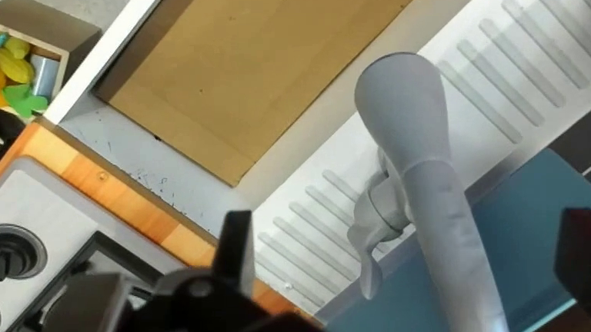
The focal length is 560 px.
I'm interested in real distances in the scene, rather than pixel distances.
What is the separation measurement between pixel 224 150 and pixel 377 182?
6.44 inches

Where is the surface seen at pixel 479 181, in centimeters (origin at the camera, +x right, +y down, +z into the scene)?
(13.4, 1.1, 40.7)

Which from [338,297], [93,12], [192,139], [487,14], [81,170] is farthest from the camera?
[93,12]

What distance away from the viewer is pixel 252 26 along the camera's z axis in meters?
0.46

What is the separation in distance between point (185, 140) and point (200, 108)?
0.03 m

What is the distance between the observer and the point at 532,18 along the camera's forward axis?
13.96 inches

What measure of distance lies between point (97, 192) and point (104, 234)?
3.1cm

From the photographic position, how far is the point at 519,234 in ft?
1.00

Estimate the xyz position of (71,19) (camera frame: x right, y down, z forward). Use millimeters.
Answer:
(-357, -235, 915)

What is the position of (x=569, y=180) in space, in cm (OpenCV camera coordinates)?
(14.8, 0.8, 29.9)

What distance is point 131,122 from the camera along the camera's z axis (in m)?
0.49

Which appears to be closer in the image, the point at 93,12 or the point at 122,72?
the point at 122,72

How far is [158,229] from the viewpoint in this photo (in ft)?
1.44

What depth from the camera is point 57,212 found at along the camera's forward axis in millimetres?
416

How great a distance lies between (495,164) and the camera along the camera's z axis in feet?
1.31

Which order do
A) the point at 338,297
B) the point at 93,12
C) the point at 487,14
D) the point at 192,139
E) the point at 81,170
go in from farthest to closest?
the point at 93,12, the point at 192,139, the point at 338,297, the point at 81,170, the point at 487,14

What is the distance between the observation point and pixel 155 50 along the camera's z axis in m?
0.47

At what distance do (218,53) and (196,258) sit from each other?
16.8 centimetres

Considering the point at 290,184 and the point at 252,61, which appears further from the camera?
the point at 252,61

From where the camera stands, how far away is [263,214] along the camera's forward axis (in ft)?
1.41

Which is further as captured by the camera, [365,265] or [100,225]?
[100,225]

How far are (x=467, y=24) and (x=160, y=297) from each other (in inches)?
11.95

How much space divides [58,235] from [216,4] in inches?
8.42
